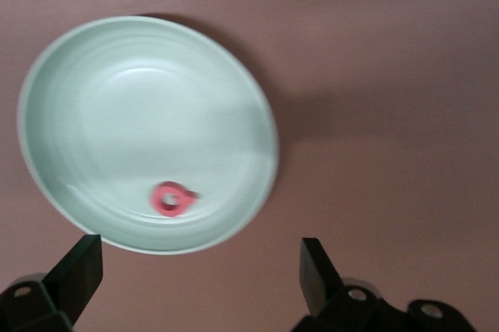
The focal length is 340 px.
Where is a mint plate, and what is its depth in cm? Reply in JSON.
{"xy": [82, 81], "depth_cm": 26.3}
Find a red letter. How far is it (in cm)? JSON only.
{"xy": [172, 198], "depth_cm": 29.4}
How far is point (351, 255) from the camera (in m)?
0.309
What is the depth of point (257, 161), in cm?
26.4
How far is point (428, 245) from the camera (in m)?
0.297
